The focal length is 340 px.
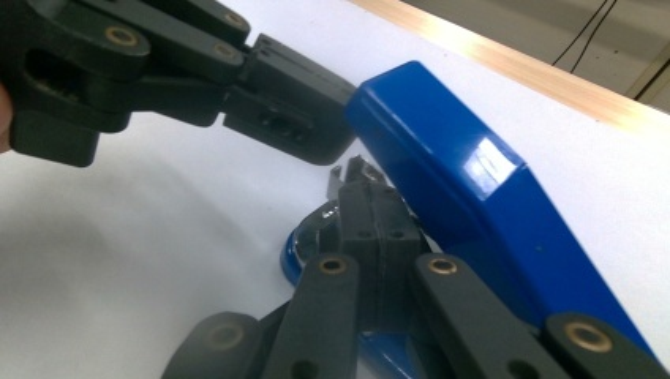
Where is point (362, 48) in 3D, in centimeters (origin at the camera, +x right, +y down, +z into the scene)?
(2.1, -10.7, 26.0)

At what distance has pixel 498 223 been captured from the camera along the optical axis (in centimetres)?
7.1

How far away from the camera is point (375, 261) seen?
2.71 inches

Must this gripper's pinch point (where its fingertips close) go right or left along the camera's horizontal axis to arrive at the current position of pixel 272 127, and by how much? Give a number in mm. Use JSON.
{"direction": "left", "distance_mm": 27}

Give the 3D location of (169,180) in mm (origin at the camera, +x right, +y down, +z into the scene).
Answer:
(-77, -4, 161)

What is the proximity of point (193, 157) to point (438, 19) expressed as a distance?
0.998 feet

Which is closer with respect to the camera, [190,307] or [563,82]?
[190,307]

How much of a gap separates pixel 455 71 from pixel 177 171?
0.198 m

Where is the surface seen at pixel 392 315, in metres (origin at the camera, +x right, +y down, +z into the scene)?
(0.012, 0.027, 0.073)

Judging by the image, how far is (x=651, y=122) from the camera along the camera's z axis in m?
0.260

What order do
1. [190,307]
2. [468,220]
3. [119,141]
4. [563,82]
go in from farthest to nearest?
[563,82] → [119,141] → [190,307] → [468,220]

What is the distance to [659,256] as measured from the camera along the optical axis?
0.153m

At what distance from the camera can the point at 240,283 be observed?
13.1cm

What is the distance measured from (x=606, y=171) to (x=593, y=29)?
1.121 metres

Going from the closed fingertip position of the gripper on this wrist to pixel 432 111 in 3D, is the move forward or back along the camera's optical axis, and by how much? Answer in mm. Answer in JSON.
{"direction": "back", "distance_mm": 34}

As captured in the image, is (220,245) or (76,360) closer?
(76,360)

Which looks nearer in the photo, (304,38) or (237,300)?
(237,300)

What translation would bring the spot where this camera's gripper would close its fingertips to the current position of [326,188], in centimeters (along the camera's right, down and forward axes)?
(-1.3, -0.7, 5.2)

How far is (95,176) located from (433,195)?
158 mm

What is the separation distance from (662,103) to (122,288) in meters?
1.434

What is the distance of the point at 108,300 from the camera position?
122 mm

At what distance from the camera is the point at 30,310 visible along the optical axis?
11.8 centimetres

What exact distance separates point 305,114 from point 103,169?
0.398 ft

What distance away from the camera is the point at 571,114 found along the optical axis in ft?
0.729

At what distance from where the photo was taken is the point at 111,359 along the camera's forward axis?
0.110 m

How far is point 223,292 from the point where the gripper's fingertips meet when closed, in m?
0.062

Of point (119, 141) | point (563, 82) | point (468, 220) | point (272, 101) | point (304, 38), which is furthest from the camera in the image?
point (563, 82)
